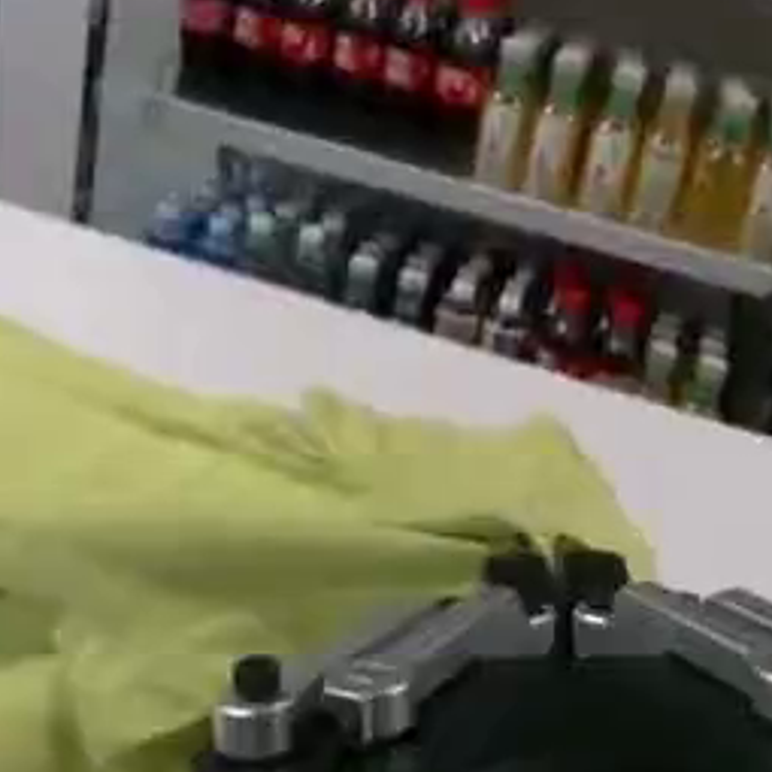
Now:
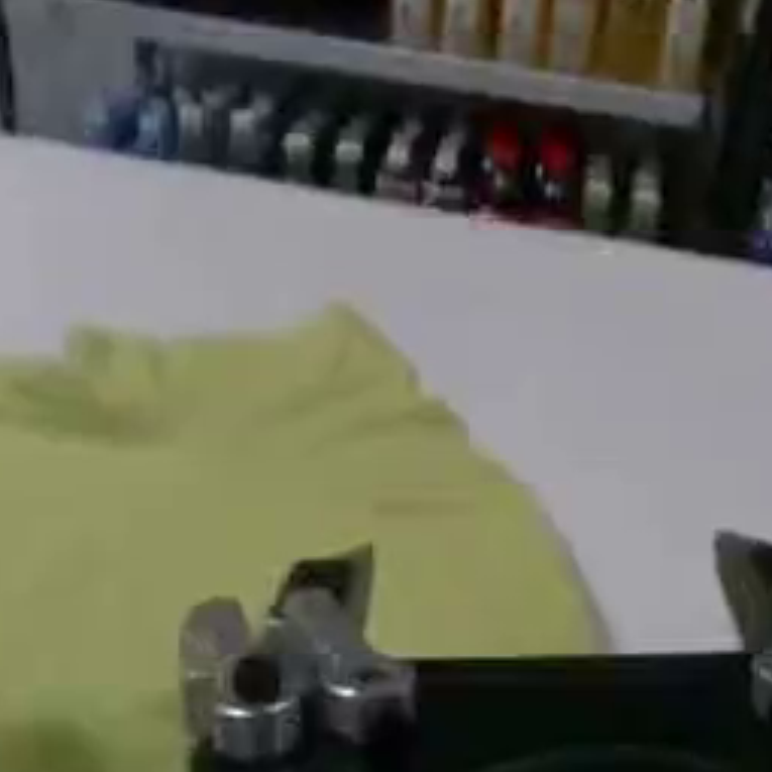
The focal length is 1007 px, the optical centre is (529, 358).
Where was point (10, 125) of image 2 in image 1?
[83, 215]
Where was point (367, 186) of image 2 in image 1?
[428, 316]
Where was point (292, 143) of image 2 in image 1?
[357, 264]
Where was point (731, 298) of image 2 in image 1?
out of view
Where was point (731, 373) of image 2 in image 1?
out of view
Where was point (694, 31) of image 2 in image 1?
out of view
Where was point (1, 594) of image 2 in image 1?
out of view
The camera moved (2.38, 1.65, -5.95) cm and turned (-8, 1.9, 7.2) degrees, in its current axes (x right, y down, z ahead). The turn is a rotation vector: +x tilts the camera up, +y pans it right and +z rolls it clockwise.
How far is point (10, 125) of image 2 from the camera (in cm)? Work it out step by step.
Match in image 1: (83, 215)
Lens distortion: small
Without the rotation = (83, 215) rotated by (8, -1.9, -7.2) degrees = (6, 127)
Shift in x = 6 − 10 = -4 px, too small to triangulate
Depth ≈ 132.8 cm
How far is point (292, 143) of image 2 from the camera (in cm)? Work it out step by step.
Match in image 1: (357, 264)
Lens distortion: small
Without the rotation = (357, 264) rotated by (8, -1.9, -7.2) degrees = (299, 144)
Shift in x = 299 − 292 = 7 px, too small to triangulate
Depth ≈ 140.8 cm
